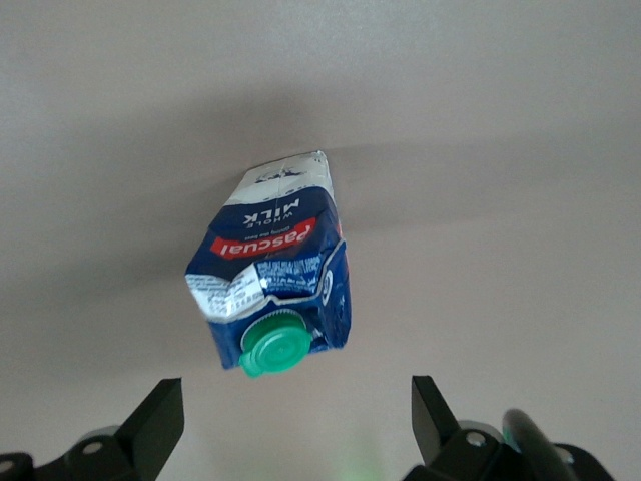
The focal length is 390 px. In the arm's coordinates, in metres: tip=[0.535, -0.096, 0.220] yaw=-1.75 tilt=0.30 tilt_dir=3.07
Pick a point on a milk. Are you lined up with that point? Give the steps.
Milk: at (275, 291)
Where the gripper would land: (297, 345)
Offset right in the image ≈ -0.009 m
Offset up in the image ≈ 0.028 m
Image right, in the arm's axes = (cos(yaw), sin(yaw)) = (cos(-1.75), sin(-1.75)) = (-0.178, -0.984)
Image up, in the arm's axes = (-sin(yaw), cos(yaw)) = (0.984, -0.178)
Move = offset right × image right + offset up × image up = -0.009 × (-0.178, -0.984) + 0.028 × (0.984, -0.178) = (0.029, 0.004) m
Target = tip + move = (0.535, -0.096) + (0.029, 0.004) = (0.564, -0.092) m
Length of the move = √(0.029² + 0.004²) = 0.029 m
Lined up (within 0.02 m)? 0.029 ≥ 0.02, so no
